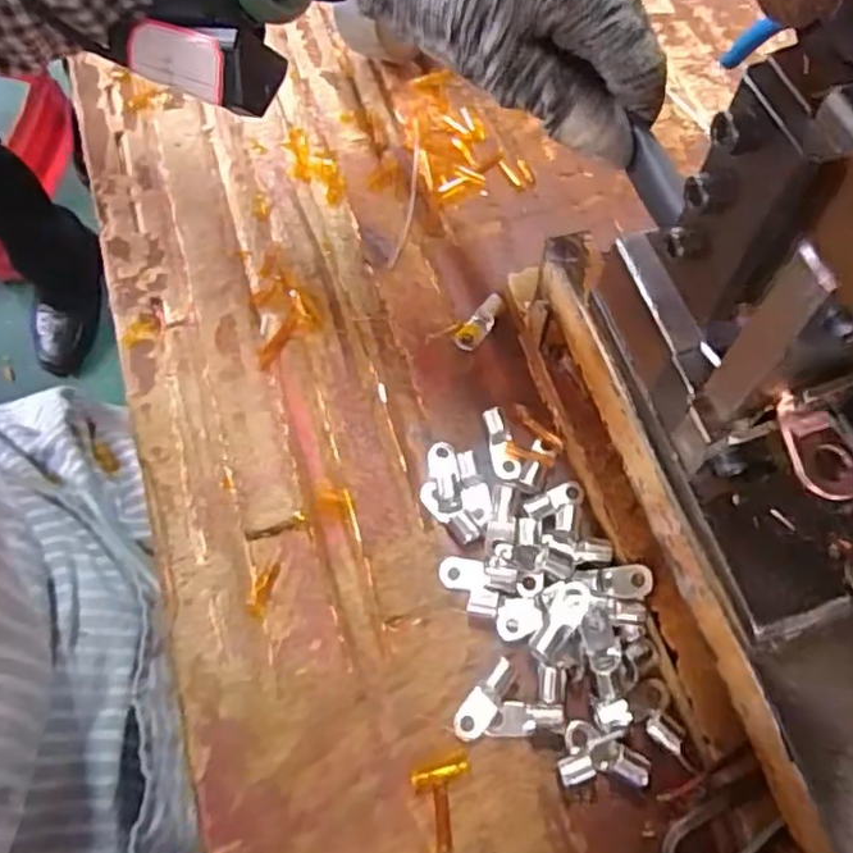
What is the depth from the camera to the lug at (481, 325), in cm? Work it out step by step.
Opposite edges: (456, 346), (504, 303)
True size across the line of sight ~ 3.2 cm
Size in pixels = sqrt((504 - 456)**2 + (346 - 303)**2) = 64 px
Focal length ~ 750 px
Depth = focal length * true size / size in pixels = 750 * 3.2 / 64 = 37.5 cm
